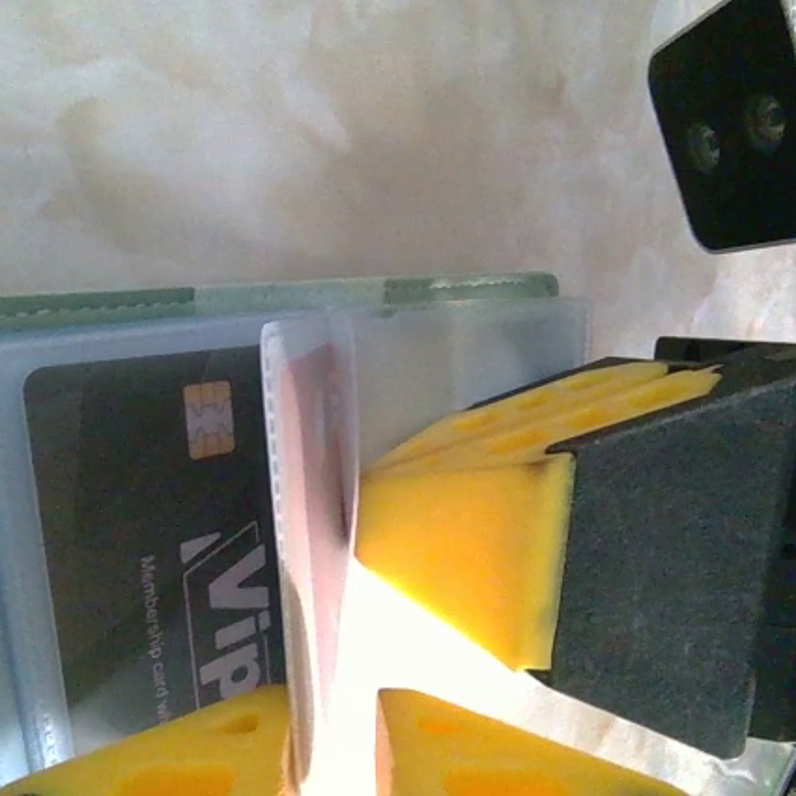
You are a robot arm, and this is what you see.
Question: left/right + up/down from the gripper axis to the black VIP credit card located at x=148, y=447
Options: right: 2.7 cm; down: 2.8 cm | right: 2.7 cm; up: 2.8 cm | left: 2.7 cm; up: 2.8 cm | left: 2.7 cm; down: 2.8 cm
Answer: left: 2.7 cm; up: 2.8 cm

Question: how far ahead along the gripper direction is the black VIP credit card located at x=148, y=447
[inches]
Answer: 0.9 in

